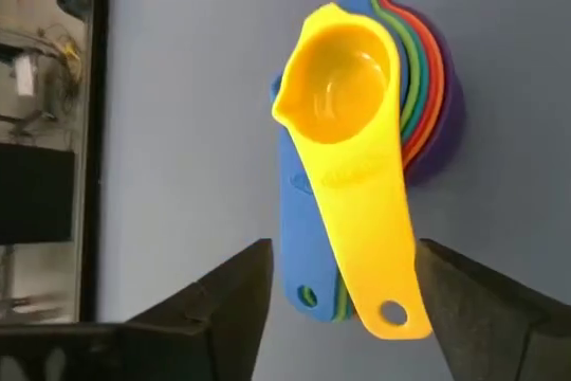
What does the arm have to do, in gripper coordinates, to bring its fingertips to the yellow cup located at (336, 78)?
0.1cm to the left, then 5.2cm up, then 4.9cm forward
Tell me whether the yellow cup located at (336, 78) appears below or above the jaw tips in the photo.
above
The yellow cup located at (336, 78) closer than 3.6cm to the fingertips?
no
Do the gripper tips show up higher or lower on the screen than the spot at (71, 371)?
higher
